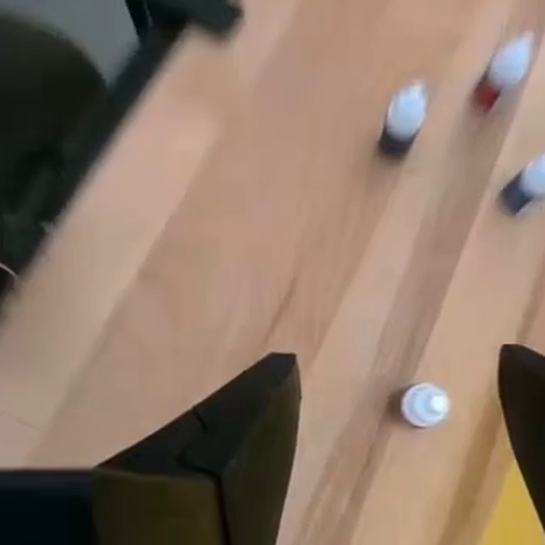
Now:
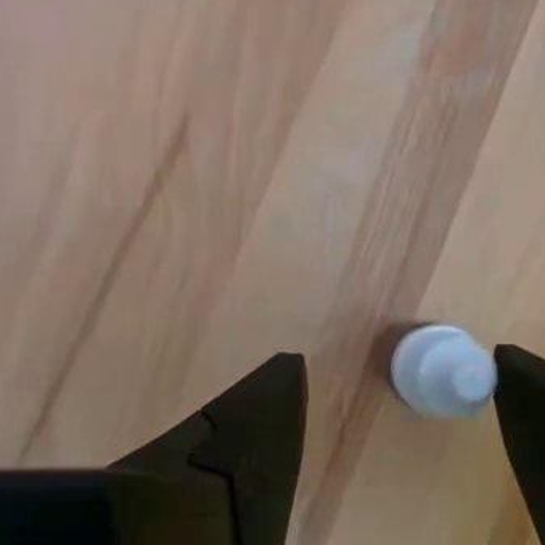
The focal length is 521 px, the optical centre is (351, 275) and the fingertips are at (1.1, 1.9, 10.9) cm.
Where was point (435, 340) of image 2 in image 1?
[423, 389]
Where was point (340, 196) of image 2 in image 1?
[369, 324]
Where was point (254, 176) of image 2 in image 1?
[327, 313]
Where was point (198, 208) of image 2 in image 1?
[299, 328]
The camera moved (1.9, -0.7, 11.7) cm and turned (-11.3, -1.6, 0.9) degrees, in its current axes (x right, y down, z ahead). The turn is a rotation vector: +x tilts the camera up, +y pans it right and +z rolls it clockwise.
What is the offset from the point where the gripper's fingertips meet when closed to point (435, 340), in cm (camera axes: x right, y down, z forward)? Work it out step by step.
Same point in image 1: (423, 389)
Lens distortion: small
Corrected for the turn = (423, 389) rotated by (11.3, 1.6, -0.9) degrees = (437, 284)
Parallax in y = 284 - 340 = -56 px
Pixels from centre = 284 - 275 = 9 px
Depth = (focal length * move down - pixels from centre * move ahead) / parallax = (521 * (-0.7) - 9 * 11.7) / (-56) = (-364.7 - 105.3) / (-56) = -470 / (-56) = 8.4 cm
Right of the camera = (x - centre x) * depth / focal length = (435 - 351) * 8.4 / 521 = 1.4 cm
Down from the camera = (y - centre y) * depth / focal length = (340 - 275) * 8.4 / 521 = 1.0 cm
Offset = (right, down, depth) - fingertips = (1.4, 1.0, 8.4) - (1.1, 1.9, 10.9) = (0.3, -0.9, -2.5) cm
Is that point where the fingertips would close? maybe
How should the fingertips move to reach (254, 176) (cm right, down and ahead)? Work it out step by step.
Same point in image 1: (327, 313)
Lens distortion: small
Corrected for the turn = (327, 313) rotated by (11.3, 1.6, -0.9) degrees = (341, 210)
Parallax in x = 341 - 254 = 87 px
Pixels from centre = 341 - 351 = -10 px
Depth = (focal length * move right - pixels from centre * move ahead) / parallax = (521 * 1.9 - (-10) * 11.7) / 87 = (989.9 - (-117)) / 87 = 1106.9 / 87 = 12.7 cm
Right of the camera = (x - centre x) * depth / focal length = (254 - 351) * 12.7 / 521 = -2.4 cm
Down from the camera = (y - centre y) * depth / focal length = (176 - 275) * 12.7 / 521 = -2.4 cm
Offset = (right, down, depth) - fingertips = (-2.4, -2.4, 12.7) - (1.1, 1.9, 10.9) = (-3.5, -4.3, 1.8) cm
Is that point where the fingertips would close? no
